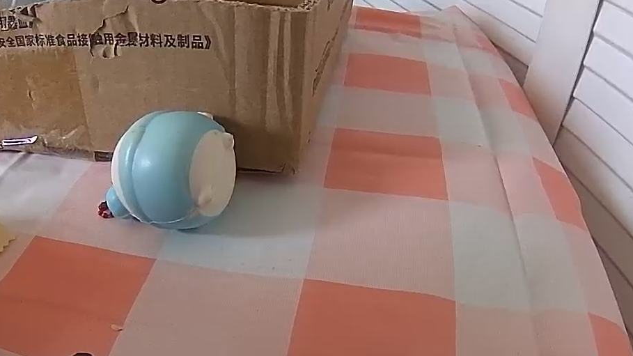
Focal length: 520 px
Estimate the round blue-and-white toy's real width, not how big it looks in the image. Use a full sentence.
The width of the round blue-and-white toy is 47 millimeters.

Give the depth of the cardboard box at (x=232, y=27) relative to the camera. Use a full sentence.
The cardboard box at (x=232, y=27) sits 182 millimeters from the camera.

